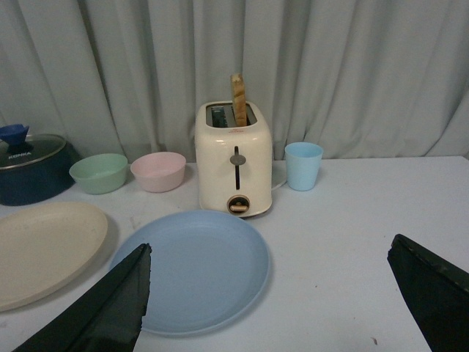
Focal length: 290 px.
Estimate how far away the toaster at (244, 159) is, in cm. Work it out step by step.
Real size ~ 12.6 cm
Endpoints: (196, 159), (271, 159)
Size in the image = 271 - 196 = 75 px
Depth = focal length * real size / size in the image = 290 * 12.6 / 75 = 48.7 cm
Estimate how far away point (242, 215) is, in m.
0.516
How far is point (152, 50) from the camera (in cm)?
57.5
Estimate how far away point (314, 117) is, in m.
0.652
